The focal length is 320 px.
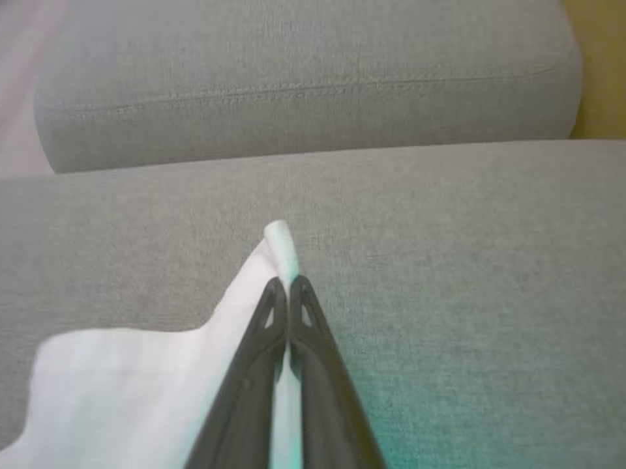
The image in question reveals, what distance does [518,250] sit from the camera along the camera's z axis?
0.498ft

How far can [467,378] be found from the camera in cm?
11.9

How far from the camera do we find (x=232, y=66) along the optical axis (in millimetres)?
281

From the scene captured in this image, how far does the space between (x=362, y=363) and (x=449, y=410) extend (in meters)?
0.033

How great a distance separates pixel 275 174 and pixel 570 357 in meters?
0.160

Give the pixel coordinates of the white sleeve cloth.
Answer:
(128, 390)

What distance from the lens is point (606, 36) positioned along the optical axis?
31.4 cm

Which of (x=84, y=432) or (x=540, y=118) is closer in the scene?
(x=84, y=432)

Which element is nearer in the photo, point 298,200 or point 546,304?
point 546,304

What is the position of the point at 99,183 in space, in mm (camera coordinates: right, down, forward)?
(-135, -33, 194)

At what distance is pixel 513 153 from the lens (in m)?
0.199

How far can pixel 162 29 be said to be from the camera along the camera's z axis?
29.7 cm

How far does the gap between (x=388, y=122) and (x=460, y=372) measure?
22.6 centimetres

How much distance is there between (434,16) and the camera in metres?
0.288

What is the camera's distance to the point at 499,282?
142 millimetres

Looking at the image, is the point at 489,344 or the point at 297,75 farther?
the point at 297,75

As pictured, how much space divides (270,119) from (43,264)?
0.206 meters

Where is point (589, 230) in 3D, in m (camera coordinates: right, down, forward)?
(0.130, -0.001, 0.159)
